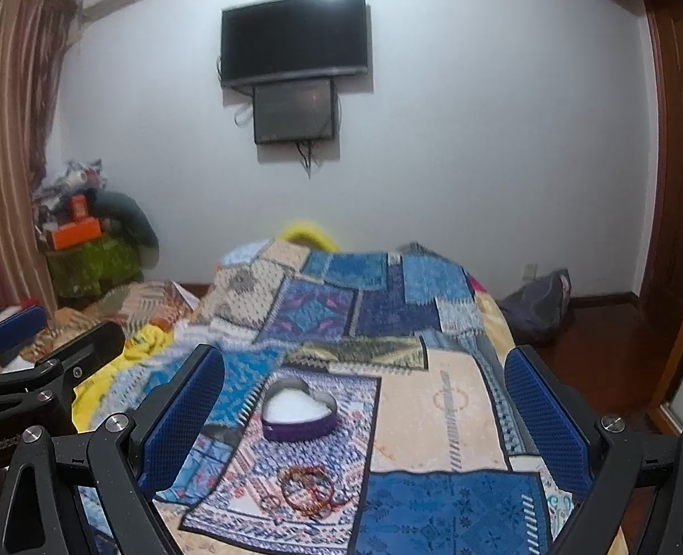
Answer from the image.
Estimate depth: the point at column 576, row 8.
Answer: 114.2 centimetres
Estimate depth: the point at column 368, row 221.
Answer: 172.4 centimetres
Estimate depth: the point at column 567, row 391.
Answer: 8.8 centimetres
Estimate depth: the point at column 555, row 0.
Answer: 115.2 centimetres
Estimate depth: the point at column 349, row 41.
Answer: 134.6 centimetres
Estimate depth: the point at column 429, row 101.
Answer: 147.5 centimetres
